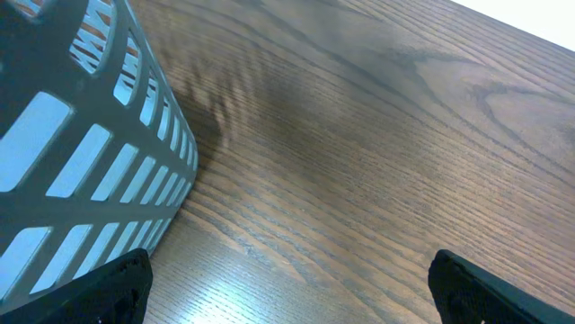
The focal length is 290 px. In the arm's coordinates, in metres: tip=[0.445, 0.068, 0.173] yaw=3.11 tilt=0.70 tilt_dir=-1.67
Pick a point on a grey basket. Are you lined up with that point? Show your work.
Grey basket: pixel (99, 152)
Going straight down, the gripper lands at: (276, 246)
Gap right in the picture ≈ -0.065 m
Gap up in the picture ≈ 0.036 m
Picture right, in the arm's axes = (cos(yaw), sin(yaw)) = (cos(3.11), sin(3.11)) = (-1.000, 0.032)
Picture up, in the arm's axes = (-sin(yaw), cos(yaw)) = (-0.032, -1.000)
Move = gap right * picture right + gap up * picture up = -0.065 * (-1.000, 0.032) + 0.036 * (-0.032, -1.000) = (0.064, -0.038) m
Target = tip + move = (0.445, 0.068) + (0.064, -0.038) = (0.509, 0.030) m
Length of the move = sqrt(0.064^2 + (-0.038)^2) = 0.074 m
Lined up (within 0.02 m)? 0.074 >= 0.02, so no
